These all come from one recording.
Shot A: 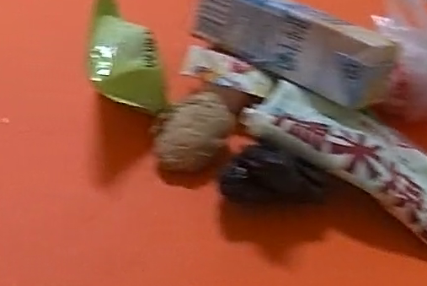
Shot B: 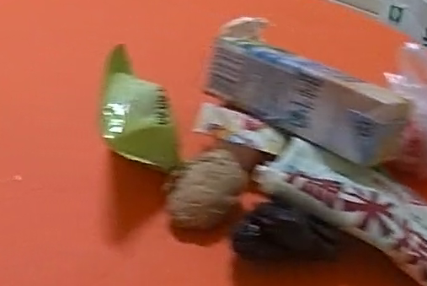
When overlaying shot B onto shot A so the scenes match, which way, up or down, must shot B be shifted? Up
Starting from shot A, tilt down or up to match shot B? Up
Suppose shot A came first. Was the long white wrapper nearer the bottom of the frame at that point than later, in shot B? No
